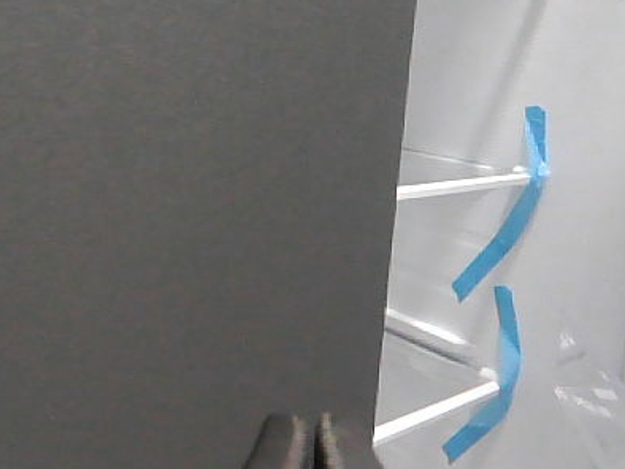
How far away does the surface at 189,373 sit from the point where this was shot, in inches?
15.2 inches.
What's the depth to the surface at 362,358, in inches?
18.2 inches.
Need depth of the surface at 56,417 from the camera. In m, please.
Close to 0.346 metres.
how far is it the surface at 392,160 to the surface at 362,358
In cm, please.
11.9 centimetres
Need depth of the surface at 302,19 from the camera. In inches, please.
15.2 inches from the camera.
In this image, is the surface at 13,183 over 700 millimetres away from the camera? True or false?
false
